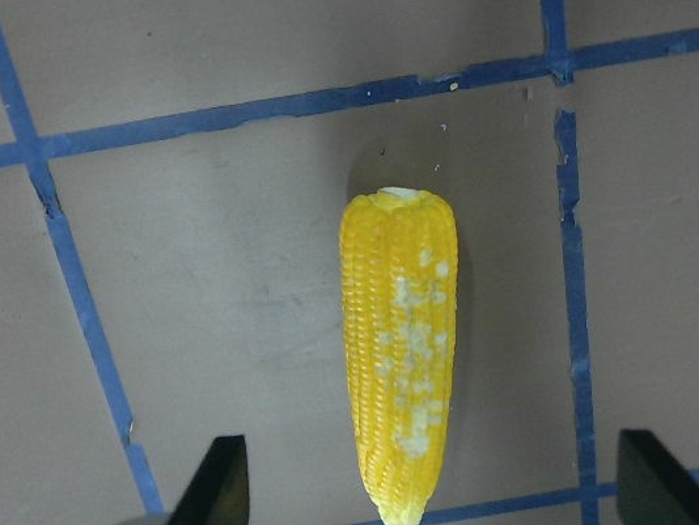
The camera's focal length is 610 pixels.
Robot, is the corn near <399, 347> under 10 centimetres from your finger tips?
Yes
